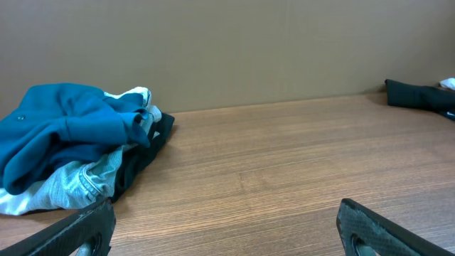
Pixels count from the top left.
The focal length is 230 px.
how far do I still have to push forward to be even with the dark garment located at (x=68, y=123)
~20.6 cm.
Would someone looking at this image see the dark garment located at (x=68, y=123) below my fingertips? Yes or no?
No.
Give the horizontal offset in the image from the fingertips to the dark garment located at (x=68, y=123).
21.3 cm left.
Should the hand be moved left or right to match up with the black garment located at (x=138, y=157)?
Left.
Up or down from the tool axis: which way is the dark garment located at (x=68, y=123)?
Down.
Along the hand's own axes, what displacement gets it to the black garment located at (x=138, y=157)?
15.5 cm left; 14.8 cm down; 26.4 cm forward.
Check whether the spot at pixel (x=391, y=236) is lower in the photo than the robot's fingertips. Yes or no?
Yes.
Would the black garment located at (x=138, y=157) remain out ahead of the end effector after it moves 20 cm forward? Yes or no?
Yes.
